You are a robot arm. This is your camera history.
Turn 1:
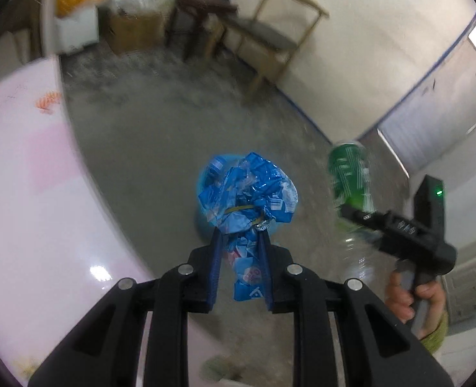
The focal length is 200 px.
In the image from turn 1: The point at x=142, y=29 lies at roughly 31.9 inches from the camera.
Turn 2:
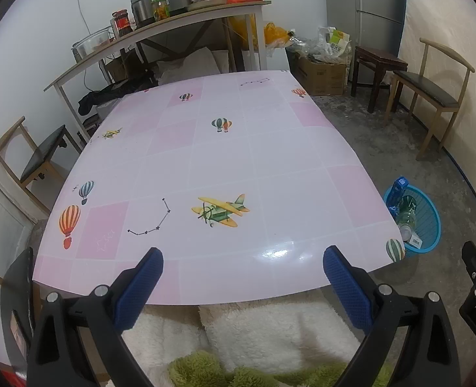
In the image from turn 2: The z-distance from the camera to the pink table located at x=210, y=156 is 12.2 inches.
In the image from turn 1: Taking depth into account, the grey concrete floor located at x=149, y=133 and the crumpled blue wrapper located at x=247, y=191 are 31.3 inches apart.
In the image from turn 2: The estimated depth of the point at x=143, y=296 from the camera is 3.2 inches.
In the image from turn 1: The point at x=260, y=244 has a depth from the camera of 3.7 inches.
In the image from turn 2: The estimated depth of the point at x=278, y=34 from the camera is 50.8 inches.
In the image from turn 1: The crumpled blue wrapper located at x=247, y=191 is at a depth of 4.0 inches.
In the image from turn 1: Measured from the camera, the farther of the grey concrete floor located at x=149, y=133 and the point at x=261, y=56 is the point at x=261, y=56.
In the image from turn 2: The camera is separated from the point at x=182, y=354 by 7.3 inches.
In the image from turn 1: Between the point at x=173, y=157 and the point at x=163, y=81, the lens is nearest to the point at x=173, y=157.
